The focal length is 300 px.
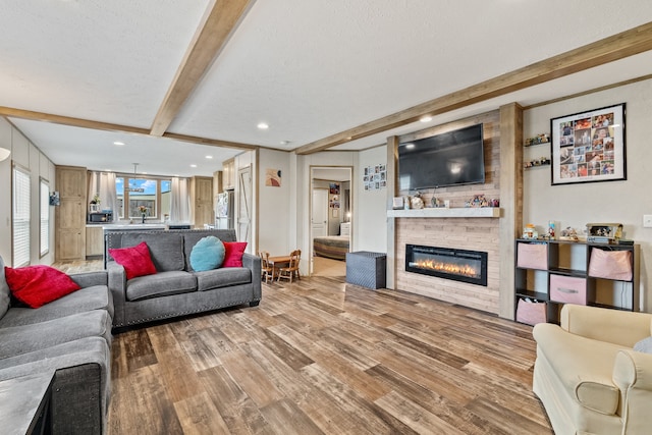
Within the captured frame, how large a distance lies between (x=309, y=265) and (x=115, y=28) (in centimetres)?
460

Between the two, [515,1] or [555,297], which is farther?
[555,297]

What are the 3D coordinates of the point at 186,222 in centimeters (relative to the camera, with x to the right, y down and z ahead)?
(-451, 17, 975)

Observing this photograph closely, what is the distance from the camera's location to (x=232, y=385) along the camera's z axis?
2123mm

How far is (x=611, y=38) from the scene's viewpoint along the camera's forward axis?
87.4 inches

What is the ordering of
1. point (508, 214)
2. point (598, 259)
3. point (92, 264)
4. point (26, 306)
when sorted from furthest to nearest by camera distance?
point (92, 264)
point (508, 214)
point (598, 259)
point (26, 306)

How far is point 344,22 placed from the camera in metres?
2.07

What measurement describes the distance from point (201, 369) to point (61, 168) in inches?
324

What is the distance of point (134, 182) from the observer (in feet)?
30.7

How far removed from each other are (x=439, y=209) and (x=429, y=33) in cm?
239

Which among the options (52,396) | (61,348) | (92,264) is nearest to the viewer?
(52,396)

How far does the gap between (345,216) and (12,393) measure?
9.90 meters

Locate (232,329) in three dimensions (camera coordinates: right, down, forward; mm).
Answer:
(-979, 1176, 3152)

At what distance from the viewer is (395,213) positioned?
467 cm

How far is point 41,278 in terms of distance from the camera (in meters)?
2.48

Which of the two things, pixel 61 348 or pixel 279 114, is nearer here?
pixel 61 348

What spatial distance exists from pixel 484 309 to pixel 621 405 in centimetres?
254

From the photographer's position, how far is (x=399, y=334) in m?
3.02

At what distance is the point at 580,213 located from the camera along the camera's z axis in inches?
123

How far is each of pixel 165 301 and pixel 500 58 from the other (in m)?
4.00

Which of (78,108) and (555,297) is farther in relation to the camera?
(78,108)

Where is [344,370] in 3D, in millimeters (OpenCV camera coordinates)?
(146, 1185, 2328)

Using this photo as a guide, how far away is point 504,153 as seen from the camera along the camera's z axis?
347 cm
